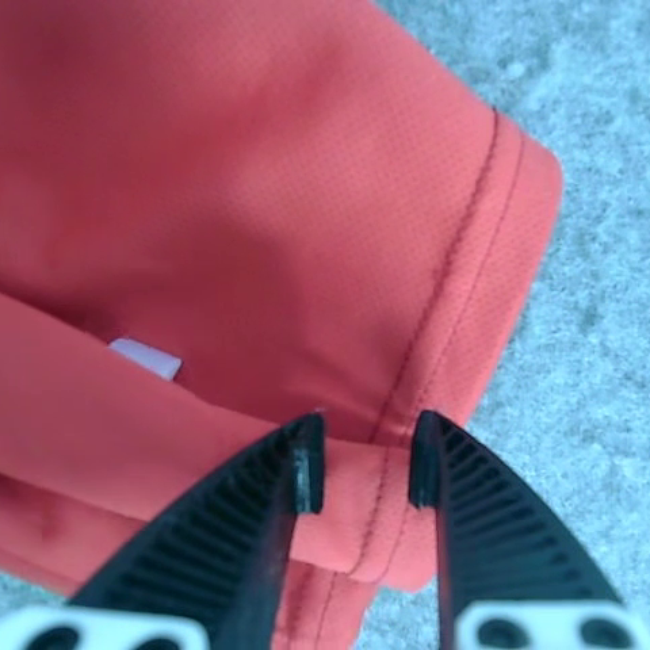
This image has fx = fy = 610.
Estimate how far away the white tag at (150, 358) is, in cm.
14.4
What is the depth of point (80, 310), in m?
0.139
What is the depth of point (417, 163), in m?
0.131
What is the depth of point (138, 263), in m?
0.137
